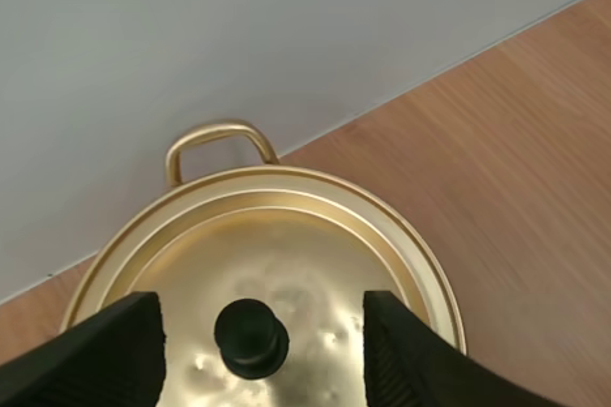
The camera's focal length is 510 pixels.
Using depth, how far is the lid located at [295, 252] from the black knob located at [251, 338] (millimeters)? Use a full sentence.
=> In the real scene, the lid located at [295, 252] and the black knob located at [251, 338] are separated by 51 mm, point to point.
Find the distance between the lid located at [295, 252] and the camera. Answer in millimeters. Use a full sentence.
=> Along the camera's viewing axis, the lid located at [295, 252] is 232 mm out.
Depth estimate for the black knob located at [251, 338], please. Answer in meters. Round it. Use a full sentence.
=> Along the camera's viewing axis, the black knob located at [251, 338] is 0.19 m out.
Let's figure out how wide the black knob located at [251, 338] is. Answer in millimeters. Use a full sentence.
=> A grasp on the black knob located at [251, 338] requires a jaw opening of about 26 mm.
